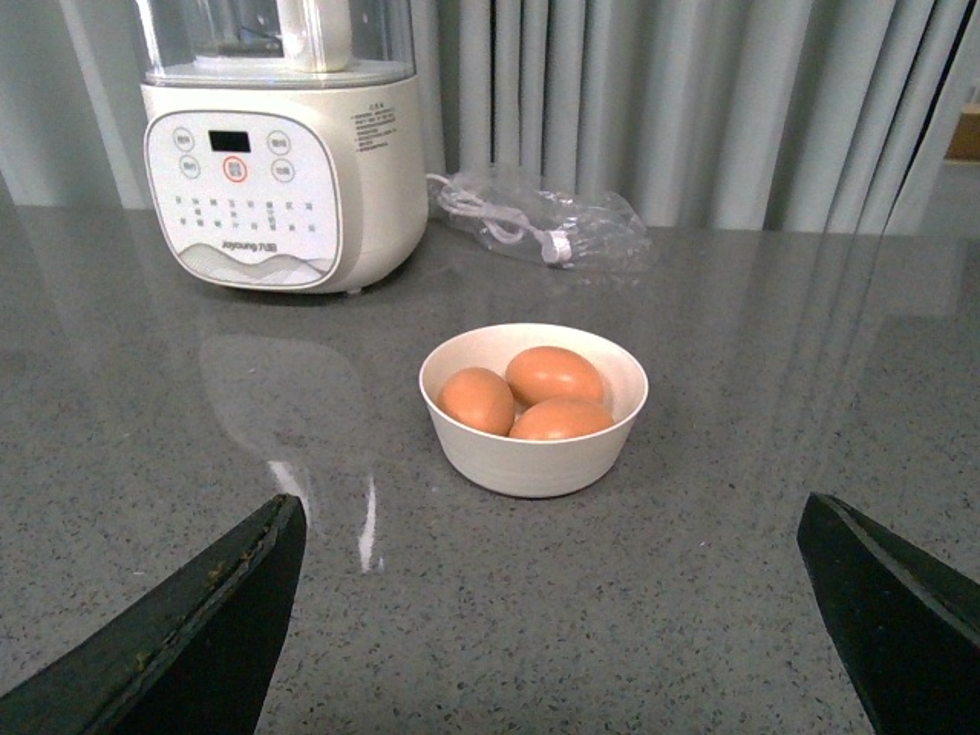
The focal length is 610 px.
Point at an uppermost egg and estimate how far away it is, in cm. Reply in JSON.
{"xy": [555, 372], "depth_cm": 34.3}
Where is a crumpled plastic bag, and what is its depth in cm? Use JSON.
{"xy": [535, 221], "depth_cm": 63.3}
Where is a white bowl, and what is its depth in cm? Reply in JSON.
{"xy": [529, 460], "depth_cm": 28.4}
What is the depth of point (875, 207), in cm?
69.1
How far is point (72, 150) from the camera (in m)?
0.75
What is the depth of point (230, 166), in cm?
43.9
